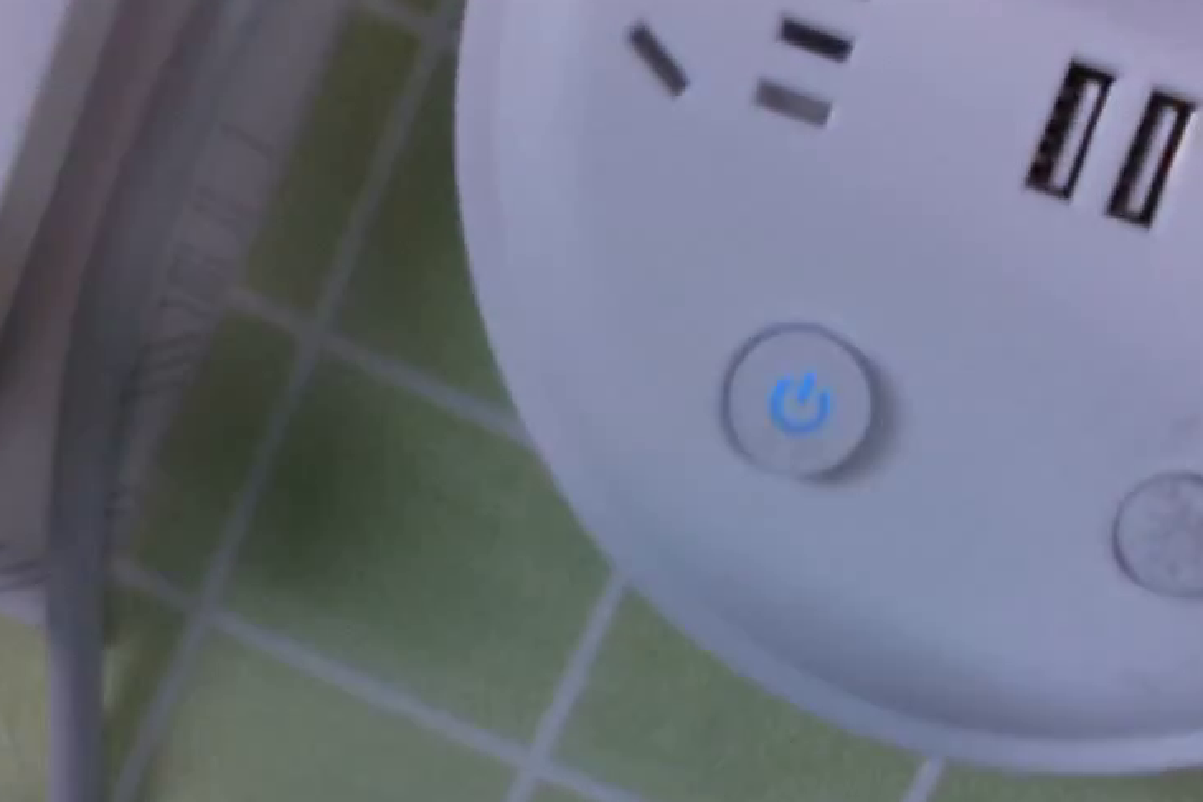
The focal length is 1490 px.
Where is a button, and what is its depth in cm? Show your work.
Position in the image: (797, 378)
Endpoints: (799, 327), (799, 476)
Apparent size = 476 − 327 = 149 px
True size ≈ 1.5 cm
Depth = focal length × true size ÷ apparent size = 1490 × 1.5 ÷ 149 = 15.0 cm
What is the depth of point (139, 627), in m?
0.194
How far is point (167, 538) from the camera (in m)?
0.191
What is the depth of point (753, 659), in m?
0.165
